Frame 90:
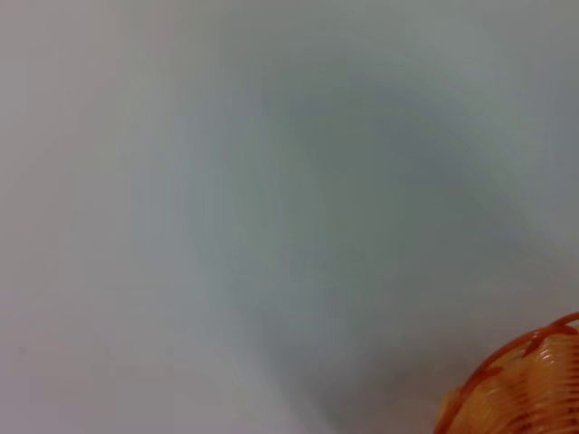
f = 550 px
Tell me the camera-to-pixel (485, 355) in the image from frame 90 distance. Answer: 0.231 m
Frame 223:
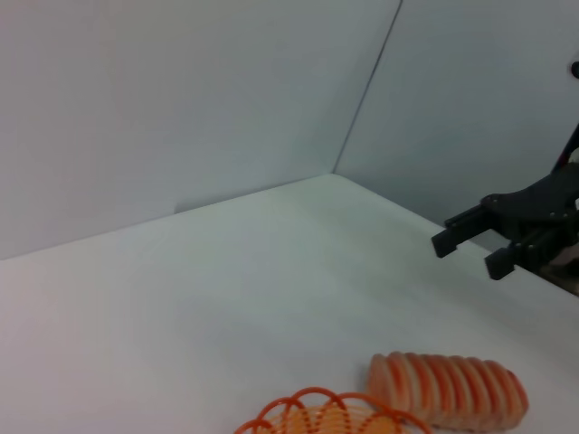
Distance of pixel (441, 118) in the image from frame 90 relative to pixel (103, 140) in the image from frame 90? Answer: 0.162 m
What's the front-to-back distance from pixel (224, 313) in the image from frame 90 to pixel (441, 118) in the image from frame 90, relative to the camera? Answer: 0.053 m
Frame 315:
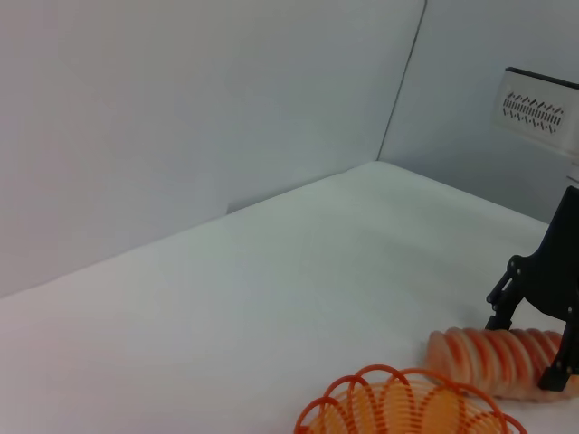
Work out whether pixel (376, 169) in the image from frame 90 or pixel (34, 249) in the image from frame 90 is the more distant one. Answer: pixel (376, 169) in the image from frame 90
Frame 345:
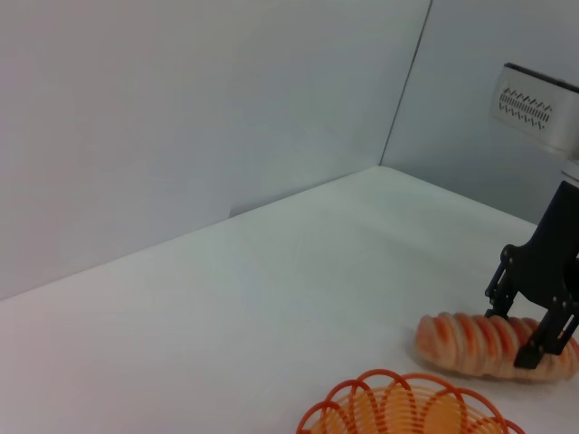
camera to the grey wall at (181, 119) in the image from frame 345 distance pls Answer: 0.488 m
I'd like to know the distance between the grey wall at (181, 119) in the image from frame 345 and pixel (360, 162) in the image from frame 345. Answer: 0.418 m
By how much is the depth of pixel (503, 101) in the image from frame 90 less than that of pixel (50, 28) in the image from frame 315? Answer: 0.074 m
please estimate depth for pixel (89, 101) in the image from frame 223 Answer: 0.424 m
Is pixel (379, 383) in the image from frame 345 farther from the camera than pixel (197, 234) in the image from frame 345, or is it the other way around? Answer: pixel (197, 234) in the image from frame 345
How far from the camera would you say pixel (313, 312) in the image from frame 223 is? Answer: 0.511 m
